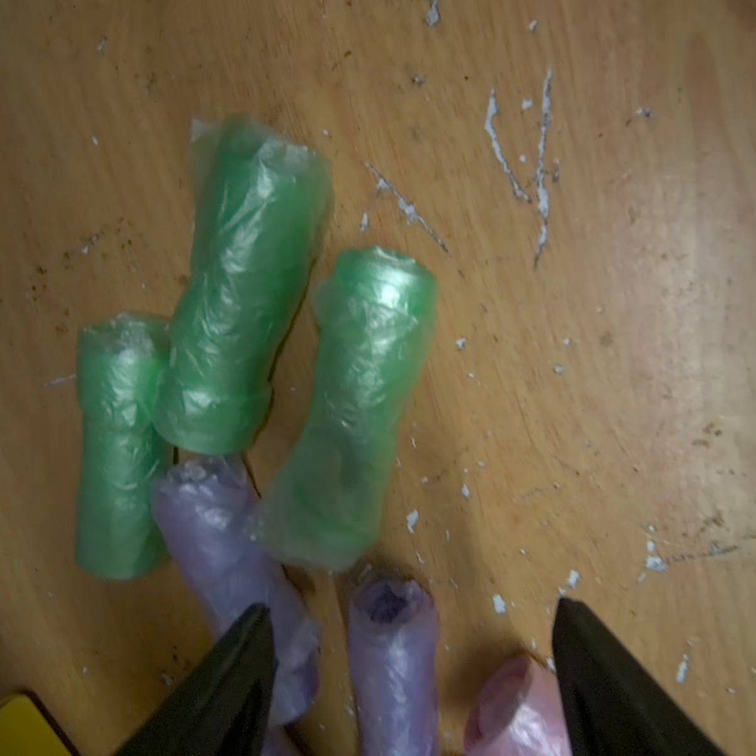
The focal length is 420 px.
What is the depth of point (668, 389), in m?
0.153
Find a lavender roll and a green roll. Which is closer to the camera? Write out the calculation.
Lavender roll: pixel (205, 499), depth ≈ 15.9 cm
Green roll: pixel (264, 179), depth ≈ 13.4 cm
Compare the depths: 13.4 < 15.9
Answer: green roll
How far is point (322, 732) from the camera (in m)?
0.207
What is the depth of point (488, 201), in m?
0.154
